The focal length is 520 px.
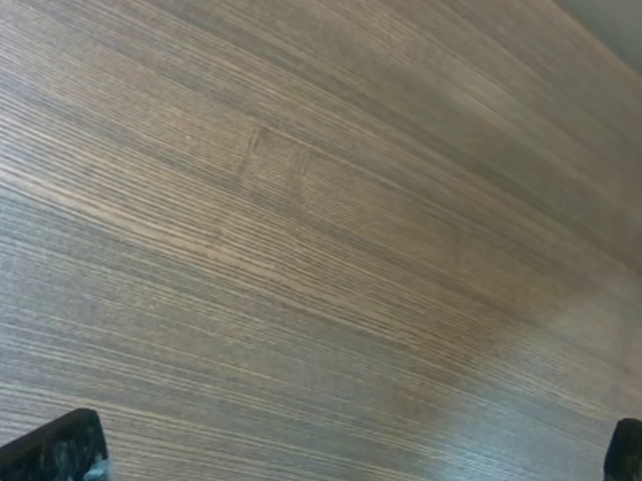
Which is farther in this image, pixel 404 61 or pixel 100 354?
pixel 404 61

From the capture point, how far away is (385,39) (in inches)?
16.09

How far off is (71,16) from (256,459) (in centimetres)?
27.3

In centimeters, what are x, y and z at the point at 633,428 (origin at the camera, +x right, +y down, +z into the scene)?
(5.3, 3.2, 8.4)

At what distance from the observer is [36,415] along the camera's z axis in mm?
259

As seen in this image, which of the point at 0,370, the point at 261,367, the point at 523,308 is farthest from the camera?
the point at 523,308

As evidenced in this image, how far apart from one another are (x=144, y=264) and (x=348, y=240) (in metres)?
0.131

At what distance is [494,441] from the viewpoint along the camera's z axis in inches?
14.59

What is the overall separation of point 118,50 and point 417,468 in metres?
0.321

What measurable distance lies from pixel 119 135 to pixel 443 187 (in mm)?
230

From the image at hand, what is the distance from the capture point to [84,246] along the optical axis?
28.6 centimetres

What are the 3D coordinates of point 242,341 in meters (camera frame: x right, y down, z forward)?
(-0.046, 0.060, 0.309)

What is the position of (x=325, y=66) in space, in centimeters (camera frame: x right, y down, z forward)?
(0.4, -12.4, 37.8)

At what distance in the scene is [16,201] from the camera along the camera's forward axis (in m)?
0.277

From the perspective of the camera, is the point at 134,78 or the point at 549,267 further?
the point at 549,267

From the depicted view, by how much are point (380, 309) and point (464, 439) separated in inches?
4.44

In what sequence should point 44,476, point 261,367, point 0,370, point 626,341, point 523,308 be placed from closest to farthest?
point 44,476 → point 0,370 → point 261,367 → point 523,308 → point 626,341

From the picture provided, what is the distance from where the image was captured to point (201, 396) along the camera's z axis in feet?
0.962

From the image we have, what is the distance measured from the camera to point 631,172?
516 millimetres

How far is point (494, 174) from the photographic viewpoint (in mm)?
428

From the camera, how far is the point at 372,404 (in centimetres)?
33.6

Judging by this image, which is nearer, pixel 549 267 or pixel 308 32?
pixel 308 32

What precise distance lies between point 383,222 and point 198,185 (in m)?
0.130
